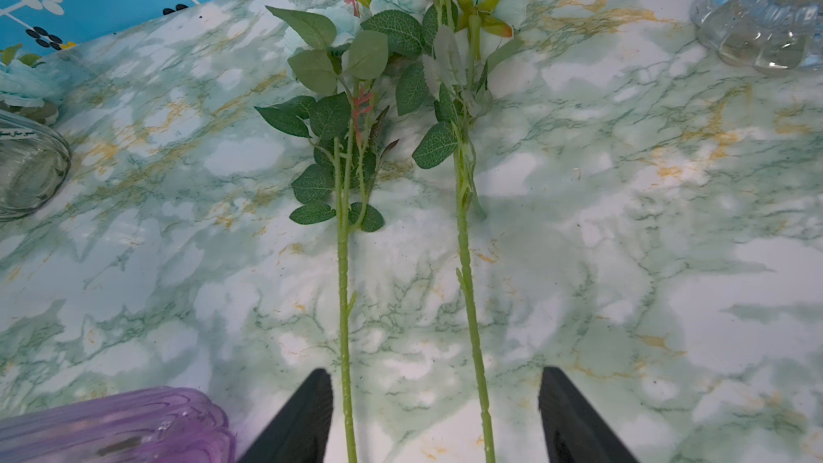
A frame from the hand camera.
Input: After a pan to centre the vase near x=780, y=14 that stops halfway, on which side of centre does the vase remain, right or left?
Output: Right
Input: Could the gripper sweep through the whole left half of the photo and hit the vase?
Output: No
